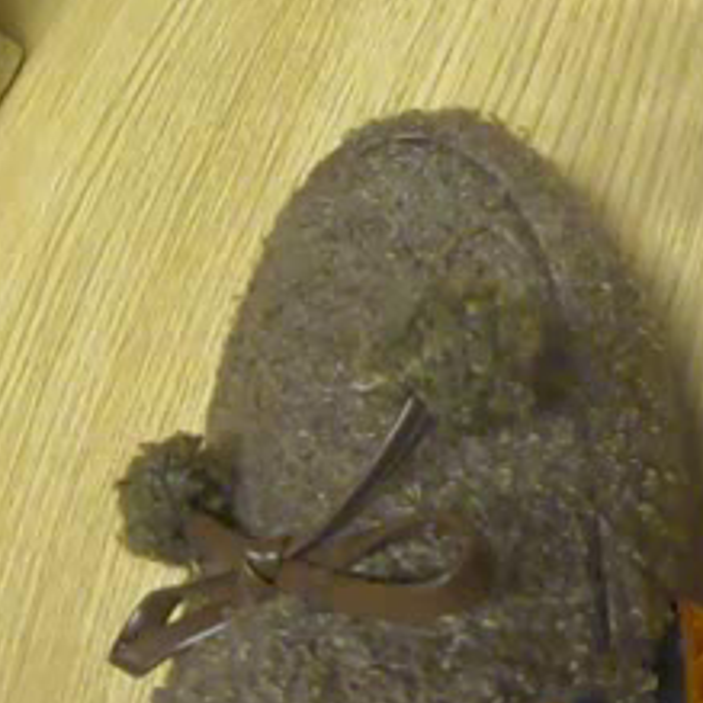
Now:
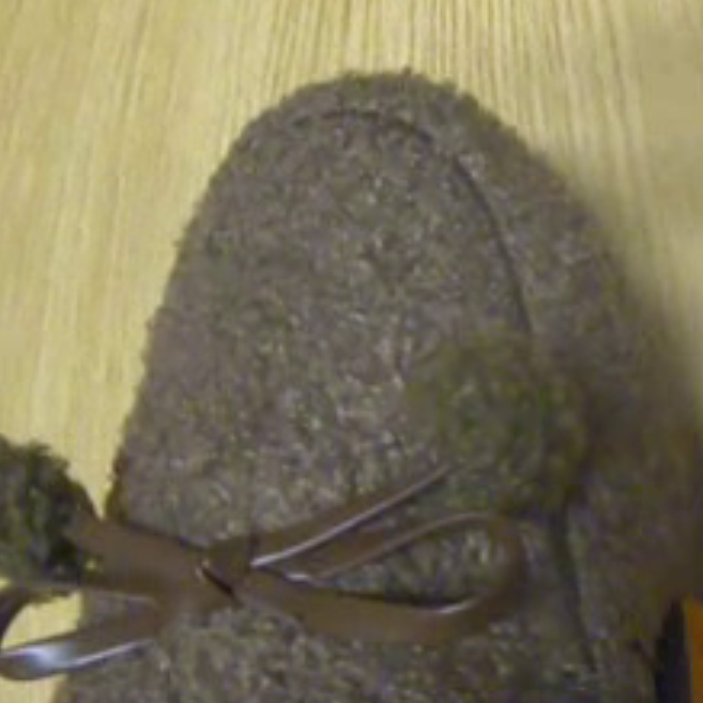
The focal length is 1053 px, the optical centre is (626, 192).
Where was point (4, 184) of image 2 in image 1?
[693, 44]
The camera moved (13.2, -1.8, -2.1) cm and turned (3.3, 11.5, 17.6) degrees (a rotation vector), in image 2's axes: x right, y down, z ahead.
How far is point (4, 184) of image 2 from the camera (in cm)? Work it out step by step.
Same point in image 1: (693, 44)
Lens distortion: too large to triangulate
Estimated depth ≈ 25.9 cm
